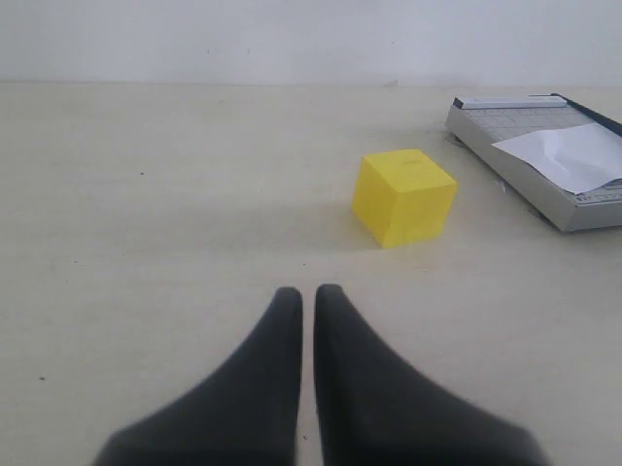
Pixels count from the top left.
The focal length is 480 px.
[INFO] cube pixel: (403, 197)
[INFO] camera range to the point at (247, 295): 339 mm
